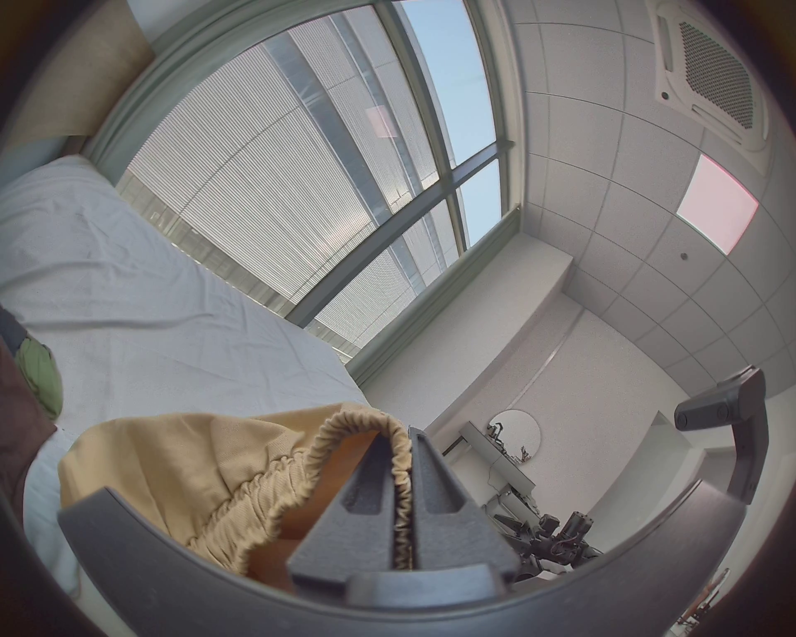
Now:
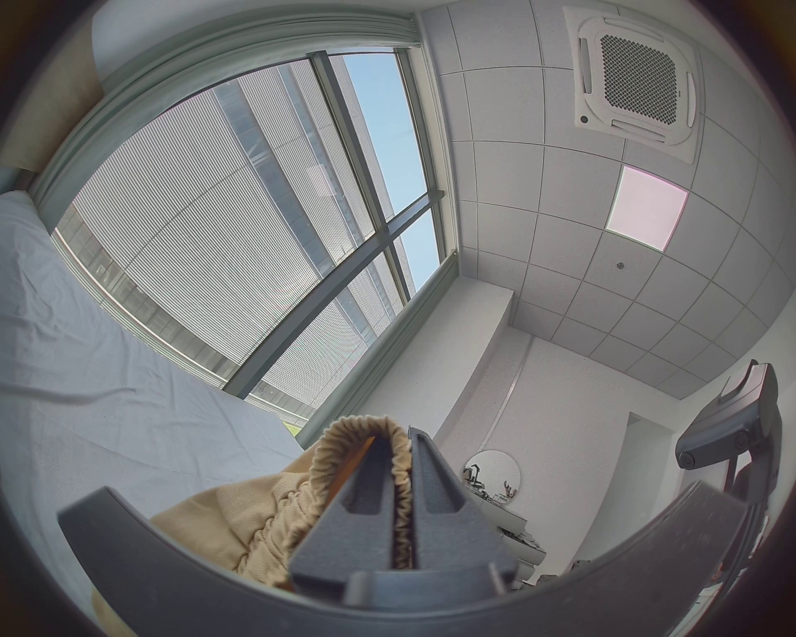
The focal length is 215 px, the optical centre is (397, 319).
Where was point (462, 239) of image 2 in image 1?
[527, 194]
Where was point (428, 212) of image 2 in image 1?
[495, 162]
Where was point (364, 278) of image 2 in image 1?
[419, 225]
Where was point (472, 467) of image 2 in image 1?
[496, 425]
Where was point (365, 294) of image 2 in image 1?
[418, 241]
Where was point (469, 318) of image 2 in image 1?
[523, 277]
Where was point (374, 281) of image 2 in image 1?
[428, 229]
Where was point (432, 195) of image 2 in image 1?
[500, 145]
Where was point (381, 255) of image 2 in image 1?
[442, 203]
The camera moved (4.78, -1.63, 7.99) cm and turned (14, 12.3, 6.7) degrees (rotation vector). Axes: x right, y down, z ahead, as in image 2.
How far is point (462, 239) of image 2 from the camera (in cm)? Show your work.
In image 1: (527, 194)
Lens distortion: too large to triangulate
Depth ≈ 250.8 cm
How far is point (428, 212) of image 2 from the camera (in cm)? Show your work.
In image 1: (495, 162)
Lens distortion: too large to triangulate
Depth ≈ 225.0 cm
